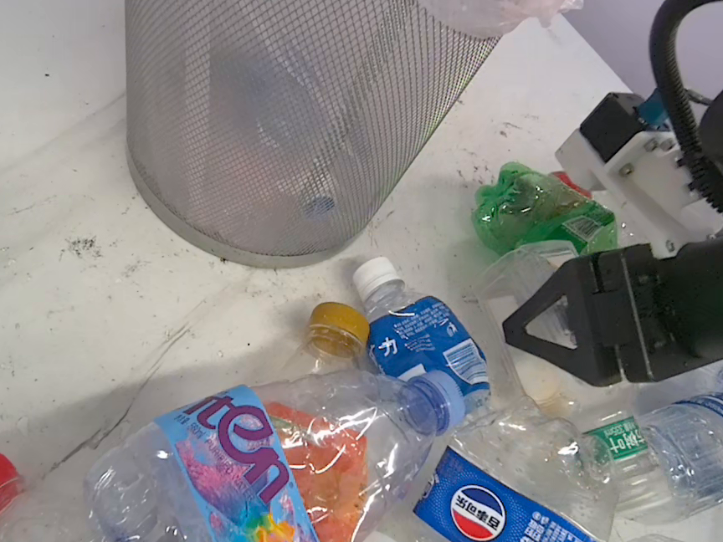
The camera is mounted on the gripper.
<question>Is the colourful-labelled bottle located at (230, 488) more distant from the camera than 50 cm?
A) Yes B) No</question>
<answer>B</answer>
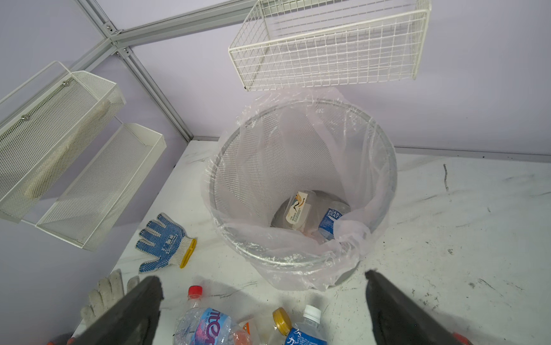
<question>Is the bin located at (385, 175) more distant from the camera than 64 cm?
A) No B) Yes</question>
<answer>A</answer>
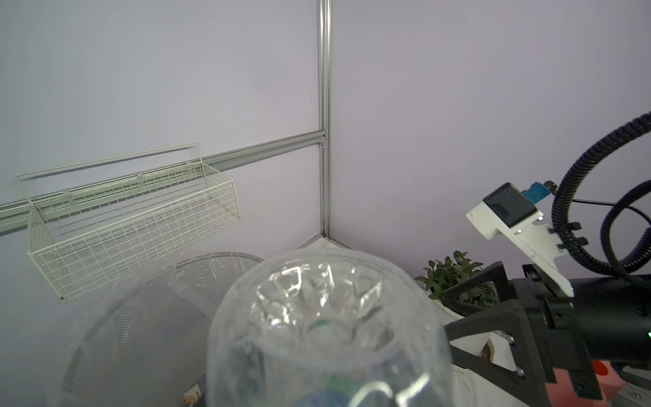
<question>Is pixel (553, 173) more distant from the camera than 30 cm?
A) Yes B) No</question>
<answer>A</answer>
